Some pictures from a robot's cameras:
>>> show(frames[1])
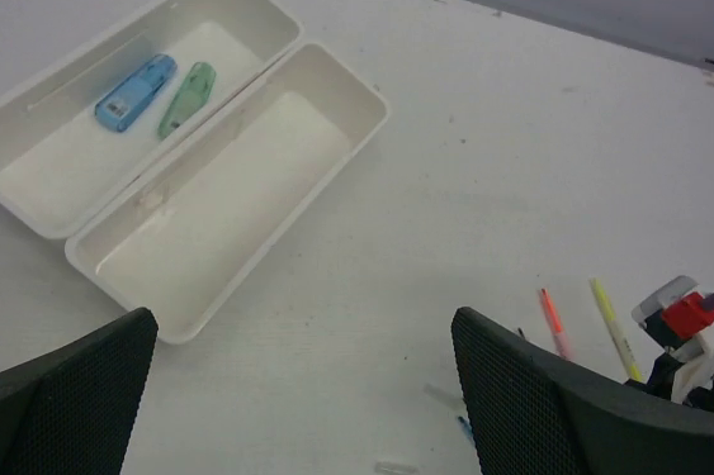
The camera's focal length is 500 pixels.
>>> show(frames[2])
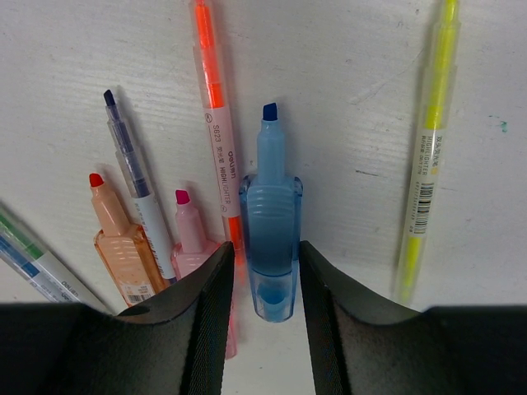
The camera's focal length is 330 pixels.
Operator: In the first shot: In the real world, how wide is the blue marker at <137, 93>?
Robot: 26 mm
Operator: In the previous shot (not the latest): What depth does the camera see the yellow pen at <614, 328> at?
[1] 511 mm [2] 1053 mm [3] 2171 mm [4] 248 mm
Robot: [1]
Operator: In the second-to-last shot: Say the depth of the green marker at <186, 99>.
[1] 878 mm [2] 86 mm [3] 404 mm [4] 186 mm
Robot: [3]
